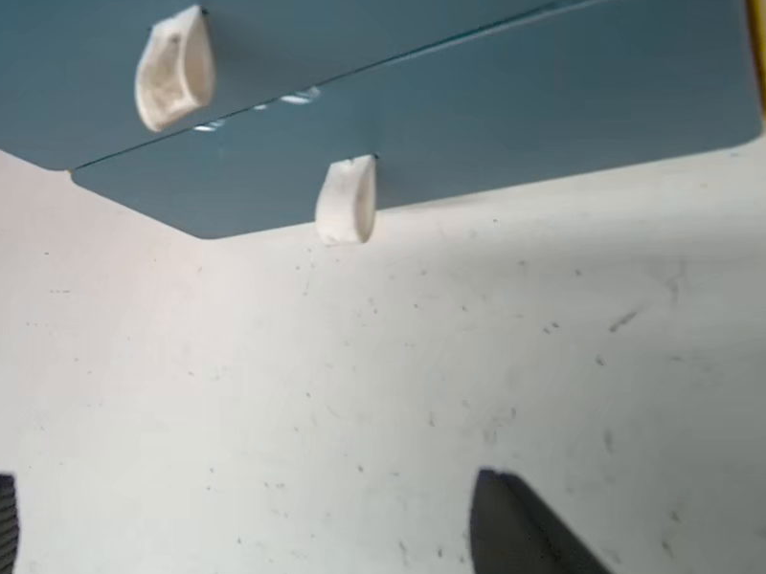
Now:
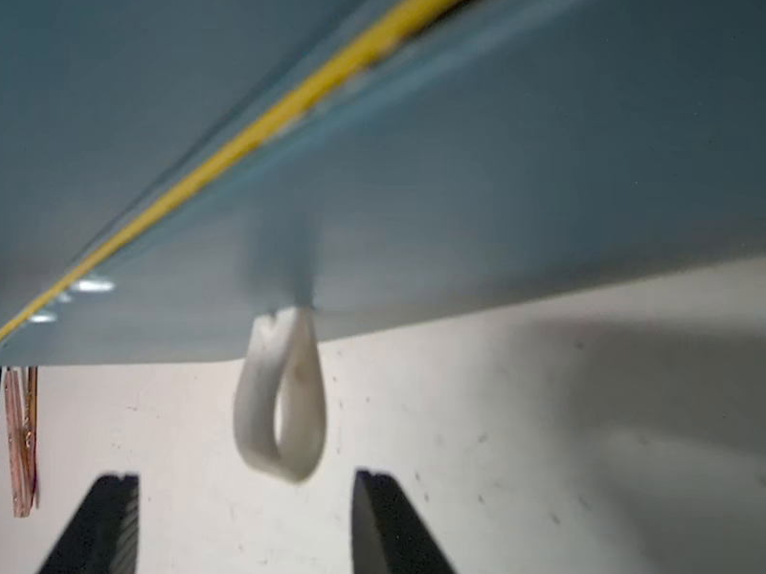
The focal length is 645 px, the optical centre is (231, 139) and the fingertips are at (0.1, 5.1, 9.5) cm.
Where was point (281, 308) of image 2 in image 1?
[359, 155]
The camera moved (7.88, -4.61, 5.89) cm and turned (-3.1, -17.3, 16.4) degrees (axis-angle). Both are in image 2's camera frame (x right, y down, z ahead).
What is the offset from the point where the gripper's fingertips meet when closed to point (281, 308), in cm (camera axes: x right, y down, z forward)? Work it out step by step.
Match in image 1: (359, 155)
Lens distortion: small
Corrected for the turn = (359, 155) rotated by (3.1, 17.3, -16.4) degrees = (573, 49)
Disparity in x = 573 − 281 = 292 px
Pixels from centre = 573 − 231 = 342 px
Depth = (focal length × move right − pixels from centre × move ahead) / disparity = (645 × 7.88 − 342 × 5.89) / 292 = (5082.6 − 2014.38) / 292 = 3068.22 / 292 = 10.5 cm
Right of the camera ≈ 0.8 cm
Down from the camera ≈ 2.6 cm
From the fingertips = (right, down, depth) − fingertips = (0.8, 2.6, 10.5) − (0.1, 5.1, 9.5) = (0.7, -2.5, 1.0) cm
Would the fingertips close on that exact spot? no
